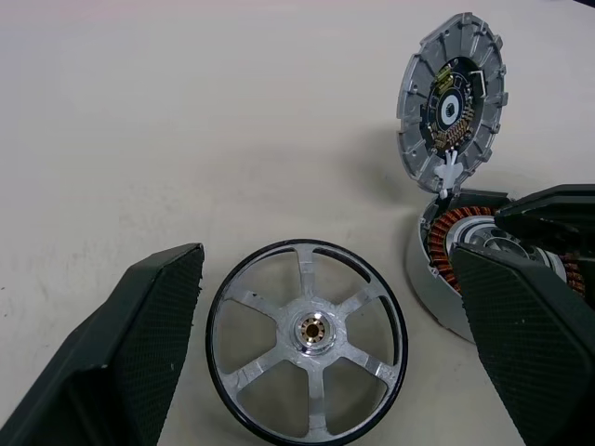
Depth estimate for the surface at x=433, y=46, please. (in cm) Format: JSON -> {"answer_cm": 16.8}
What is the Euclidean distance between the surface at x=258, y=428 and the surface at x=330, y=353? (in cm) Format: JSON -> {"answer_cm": 3.7}
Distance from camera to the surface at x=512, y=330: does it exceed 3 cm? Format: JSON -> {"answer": true}
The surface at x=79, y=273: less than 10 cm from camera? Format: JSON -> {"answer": false}
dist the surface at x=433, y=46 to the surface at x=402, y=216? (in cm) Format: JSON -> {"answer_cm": 9.8}
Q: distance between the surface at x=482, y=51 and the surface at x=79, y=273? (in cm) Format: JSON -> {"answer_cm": 23.6}
